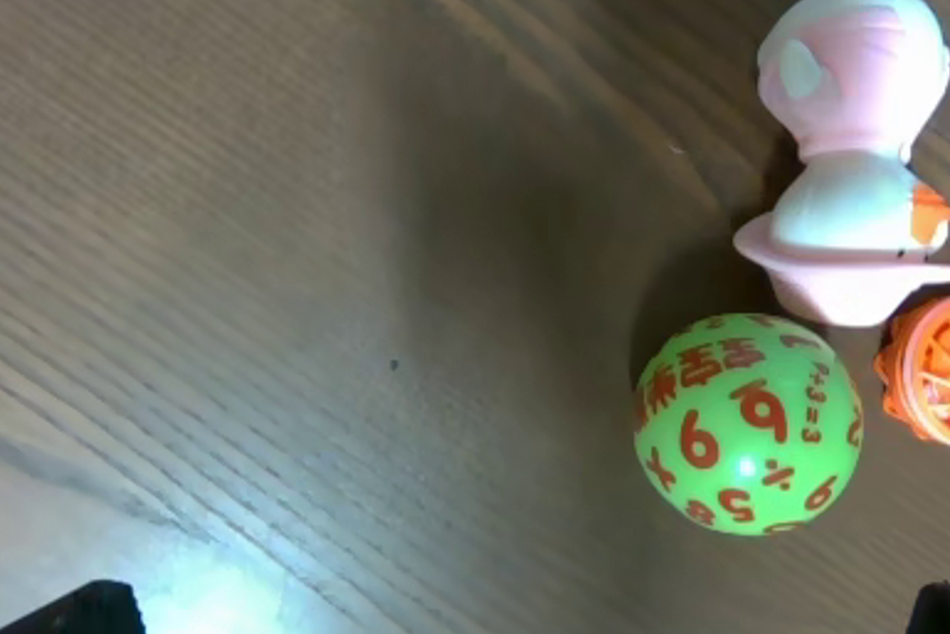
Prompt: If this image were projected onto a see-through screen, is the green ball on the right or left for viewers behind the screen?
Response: left

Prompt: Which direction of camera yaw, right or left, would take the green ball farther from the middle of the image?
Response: left

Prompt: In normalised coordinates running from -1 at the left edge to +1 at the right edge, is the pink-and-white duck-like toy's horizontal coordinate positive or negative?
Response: positive

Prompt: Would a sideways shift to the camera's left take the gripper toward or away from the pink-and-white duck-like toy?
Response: away from

